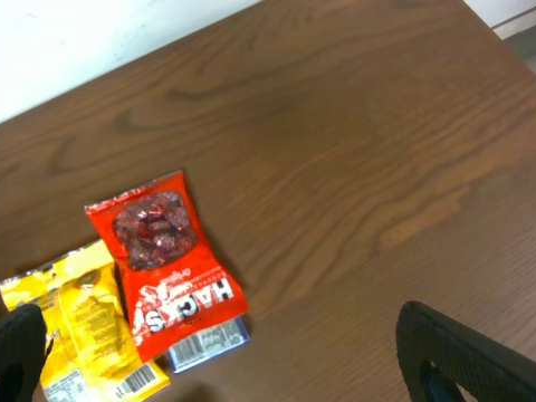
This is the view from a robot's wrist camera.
If the yellow snack packet located at (96, 370) were knocked directly away from the red packet located at (182, 292), would it slide toward the right or left edge of the picture?
Answer:
Left
Looking at a see-through print of this image from the printed side, is the yellow snack packet located at (96, 370) to the right or left of the red packet located at (182, 292)?
Answer:
Left
